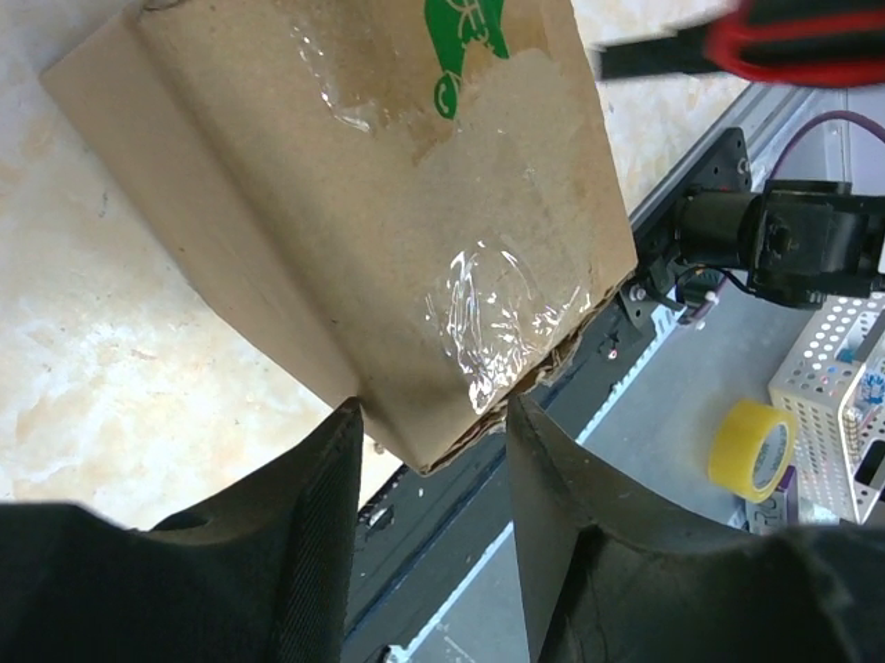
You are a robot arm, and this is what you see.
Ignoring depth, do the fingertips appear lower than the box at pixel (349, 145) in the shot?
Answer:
yes
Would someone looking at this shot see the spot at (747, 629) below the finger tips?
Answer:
yes
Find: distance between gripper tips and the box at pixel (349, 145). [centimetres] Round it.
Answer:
7 cm
